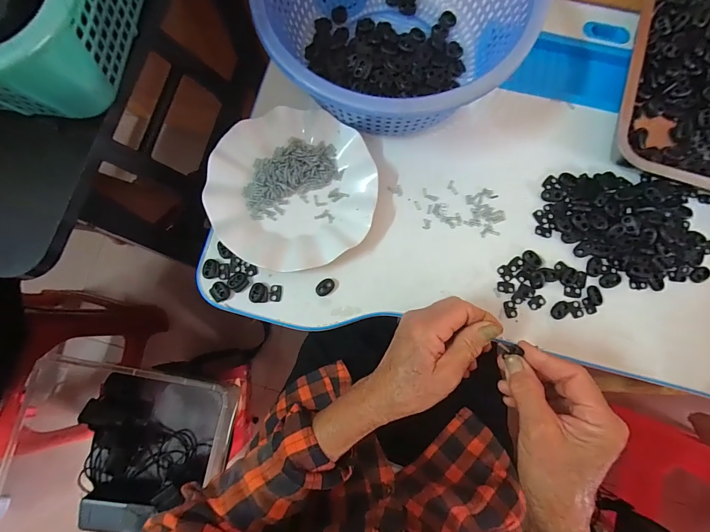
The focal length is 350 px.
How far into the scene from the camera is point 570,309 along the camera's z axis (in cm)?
37.3

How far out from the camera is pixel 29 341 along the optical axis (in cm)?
66.2

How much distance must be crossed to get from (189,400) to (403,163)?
58.1 centimetres

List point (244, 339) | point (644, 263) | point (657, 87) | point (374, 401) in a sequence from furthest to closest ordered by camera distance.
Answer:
point (244, 339)
point (657, 87)
point (644, 263)
point (374, 401)

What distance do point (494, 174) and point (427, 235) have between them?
0.351ft

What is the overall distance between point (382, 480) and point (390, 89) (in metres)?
0.429

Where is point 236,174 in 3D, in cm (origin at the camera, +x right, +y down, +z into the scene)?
(-13.5, -10.5, 40.0)

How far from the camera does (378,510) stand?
338mm

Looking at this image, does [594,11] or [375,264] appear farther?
[594,11]

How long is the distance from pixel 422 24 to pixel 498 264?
0.317m

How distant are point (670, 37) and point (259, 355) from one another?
102.0cm

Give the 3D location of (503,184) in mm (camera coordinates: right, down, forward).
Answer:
(170, -94, 401)

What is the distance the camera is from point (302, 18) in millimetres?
424

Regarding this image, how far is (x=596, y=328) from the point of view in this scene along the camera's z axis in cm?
37.1

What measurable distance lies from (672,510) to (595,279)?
126.3 centimetres

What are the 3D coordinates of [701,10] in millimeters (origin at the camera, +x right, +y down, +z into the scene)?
(383, -282, 388)

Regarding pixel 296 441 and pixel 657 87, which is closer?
pixel 296 441

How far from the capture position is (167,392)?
2.205 feet

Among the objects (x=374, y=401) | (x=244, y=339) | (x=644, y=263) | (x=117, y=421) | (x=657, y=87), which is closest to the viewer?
(x=374, y=401)

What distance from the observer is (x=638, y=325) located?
0.377m

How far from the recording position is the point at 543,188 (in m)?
0.399

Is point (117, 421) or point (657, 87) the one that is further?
point (117, 421)

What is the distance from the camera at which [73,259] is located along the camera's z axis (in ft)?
3.243
